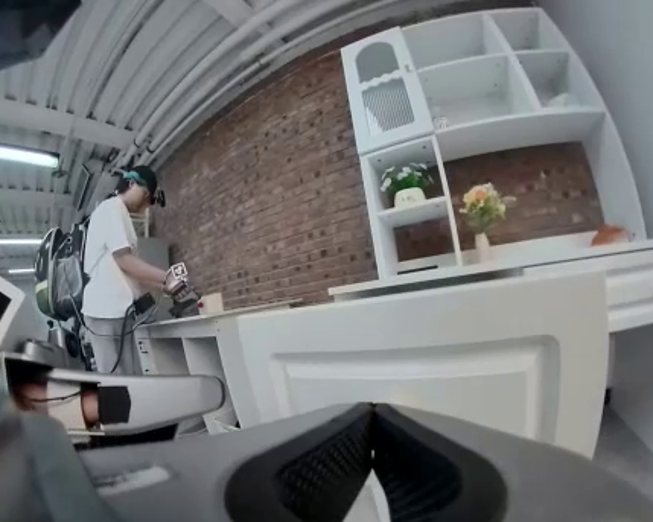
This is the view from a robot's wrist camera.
As far as I can tell, the spot at pixel <437, 137> is 2.5 ft from the camera.
Comparing the spot at pixel <385, 133> and the spot at pixel <355, 236>, the more distant object is the spot at pixel <355, 236>.
Relative to the camera, the spot at pixel <323, 291> sits at a depth of 4.3 ft.
As far as I can tell, the spot at pixel <254, 189> is 5.3 ft from the camera.
